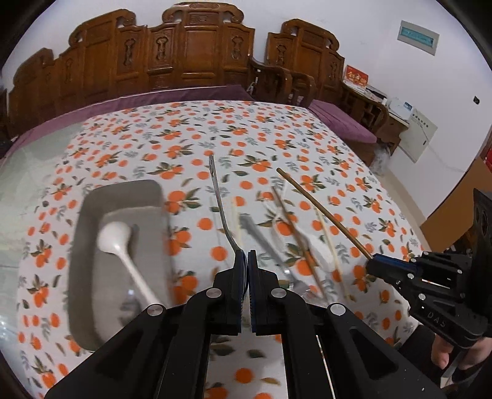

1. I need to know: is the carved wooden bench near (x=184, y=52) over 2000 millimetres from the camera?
no
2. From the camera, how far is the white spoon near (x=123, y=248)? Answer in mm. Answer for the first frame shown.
197
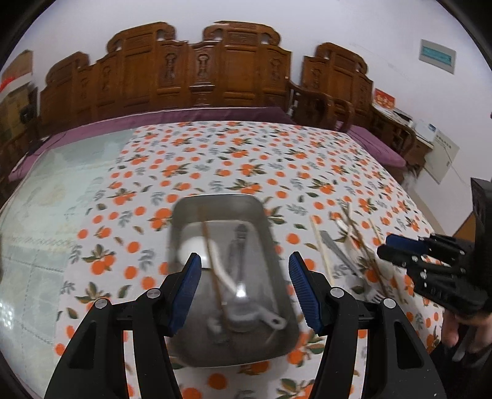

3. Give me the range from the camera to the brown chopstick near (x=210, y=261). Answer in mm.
225
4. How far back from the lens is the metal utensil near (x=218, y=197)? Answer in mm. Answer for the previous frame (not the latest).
293
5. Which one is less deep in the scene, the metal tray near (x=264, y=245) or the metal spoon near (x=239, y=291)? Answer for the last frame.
metal spoon
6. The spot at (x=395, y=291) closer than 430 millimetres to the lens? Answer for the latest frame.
yes
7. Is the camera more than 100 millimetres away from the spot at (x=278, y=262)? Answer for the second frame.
yes
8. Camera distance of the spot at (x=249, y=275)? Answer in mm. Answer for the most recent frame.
236
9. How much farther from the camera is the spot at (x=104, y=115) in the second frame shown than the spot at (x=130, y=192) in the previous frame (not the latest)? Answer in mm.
710
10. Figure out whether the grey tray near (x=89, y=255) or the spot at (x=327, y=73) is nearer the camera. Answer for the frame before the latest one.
grey tray near (x=89, y=255)
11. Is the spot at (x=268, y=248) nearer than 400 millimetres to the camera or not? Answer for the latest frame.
yes
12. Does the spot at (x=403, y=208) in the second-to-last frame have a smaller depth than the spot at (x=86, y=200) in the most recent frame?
no
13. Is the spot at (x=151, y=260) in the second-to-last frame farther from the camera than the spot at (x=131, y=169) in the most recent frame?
no
